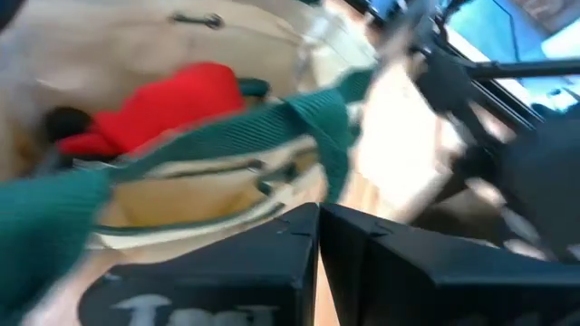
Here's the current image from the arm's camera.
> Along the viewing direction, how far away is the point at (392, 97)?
About 41.8 cm
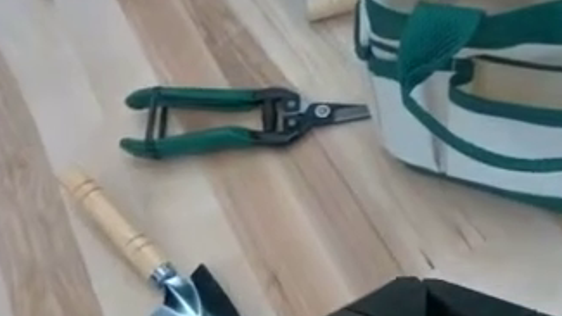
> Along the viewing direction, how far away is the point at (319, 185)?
About 36.2 cm
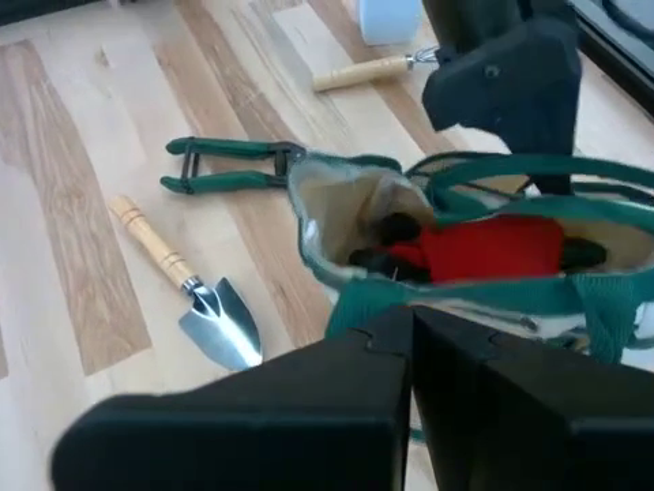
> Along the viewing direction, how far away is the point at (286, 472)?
About 3.8 cm
